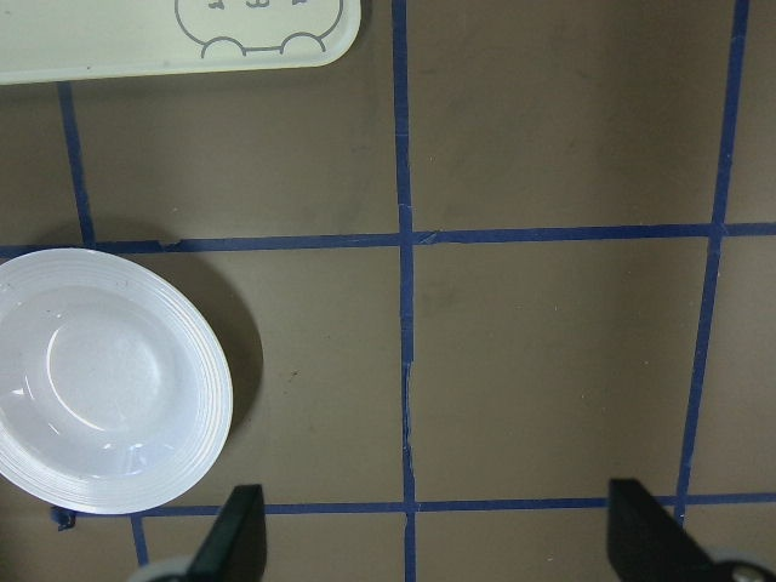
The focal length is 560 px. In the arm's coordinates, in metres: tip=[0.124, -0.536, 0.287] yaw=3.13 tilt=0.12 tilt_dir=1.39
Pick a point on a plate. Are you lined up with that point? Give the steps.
Plate: pixel (117, 382)
Spot straight below the gripper: (413, 289)
Offset right in the image ≈ -0.243 m
Offset up in the image ≈ -0.074 m
Image right, in the arm's axes = (cos(yaw), sin(yaw)) = (cos(3.13), sin(3.13)) = (-1.000, 0.012)
Image up, in the arm's axes = (-sin(yaw), cos(yaw)) = (-0.012, -1.000)
Move = offset right · image right + offset up · image up = -0.243 · (-1.000, 0.012) + (-0.074) · (-0.012, -1.000) = (0.244, 0.071) m
Goal = tip + move = (0.124, -0.536) + (0.244, 0.071) = (0.368, -0.465) m
Distance to move = √(0.244² + 0.071²) = 0.254 m
Lined up (within 0.02 m)? 0.254 ≥ 0.02, so no
